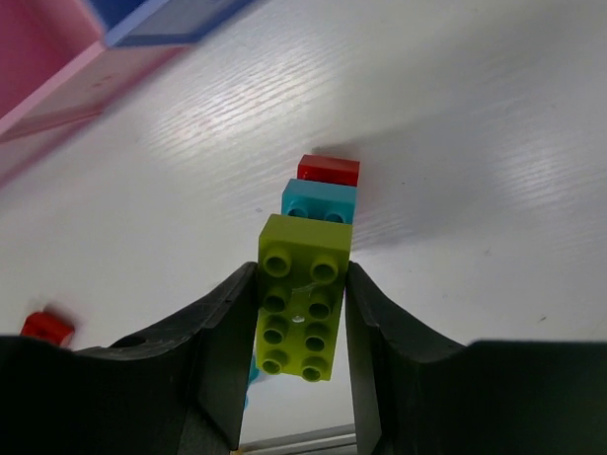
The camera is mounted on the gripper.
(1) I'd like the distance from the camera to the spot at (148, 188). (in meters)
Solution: Its depth is about 0.251 meters.
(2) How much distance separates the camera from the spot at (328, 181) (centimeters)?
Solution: The depth is 19.5 centimeters.
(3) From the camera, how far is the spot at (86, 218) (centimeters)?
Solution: 27.0 centimeters.
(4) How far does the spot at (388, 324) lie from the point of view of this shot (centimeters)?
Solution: Its depth is about 8.6 centimeters.
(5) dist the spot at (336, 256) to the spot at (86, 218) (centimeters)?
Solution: Straight line: 21.4 centimeters.
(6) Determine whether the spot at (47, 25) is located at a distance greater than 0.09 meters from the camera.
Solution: Yes
